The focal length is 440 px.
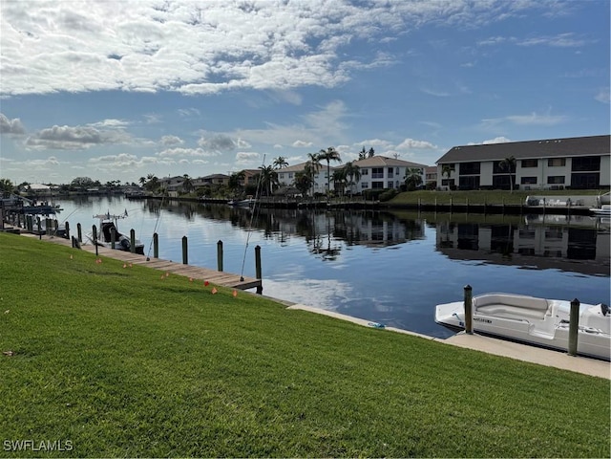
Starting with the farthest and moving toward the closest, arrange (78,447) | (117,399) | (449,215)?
(449,215), (117,399), (78,447)

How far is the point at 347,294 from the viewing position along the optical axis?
2050cm

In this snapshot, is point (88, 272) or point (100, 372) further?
point (88, 272)

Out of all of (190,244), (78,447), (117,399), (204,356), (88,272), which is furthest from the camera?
(190,244)

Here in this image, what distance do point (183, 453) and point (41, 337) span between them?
3380mm

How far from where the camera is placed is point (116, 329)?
6.85m

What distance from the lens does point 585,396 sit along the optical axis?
23.9ft

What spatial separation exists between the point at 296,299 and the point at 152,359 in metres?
13.6

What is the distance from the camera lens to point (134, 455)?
3953 mm

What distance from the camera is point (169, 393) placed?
4938mm

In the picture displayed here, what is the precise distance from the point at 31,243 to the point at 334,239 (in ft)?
89.3

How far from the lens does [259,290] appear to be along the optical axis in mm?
19844

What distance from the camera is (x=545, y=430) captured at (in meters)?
5.20

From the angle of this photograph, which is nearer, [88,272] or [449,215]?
[88,272]

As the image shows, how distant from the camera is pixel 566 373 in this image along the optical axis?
9.01 metres

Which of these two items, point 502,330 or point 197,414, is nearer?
point 197,414

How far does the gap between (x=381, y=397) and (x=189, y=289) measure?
8.40m

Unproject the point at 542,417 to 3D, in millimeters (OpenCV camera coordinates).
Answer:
(3092, 2445, 5684)

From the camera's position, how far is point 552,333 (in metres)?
13.1

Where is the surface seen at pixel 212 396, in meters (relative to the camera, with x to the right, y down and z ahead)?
(-1.07, 1.91, 5.01)

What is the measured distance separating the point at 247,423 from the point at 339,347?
3.76 metres

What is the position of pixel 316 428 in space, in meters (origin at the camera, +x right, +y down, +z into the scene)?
(0.12, 2.10, 4.59)

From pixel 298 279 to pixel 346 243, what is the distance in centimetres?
1625
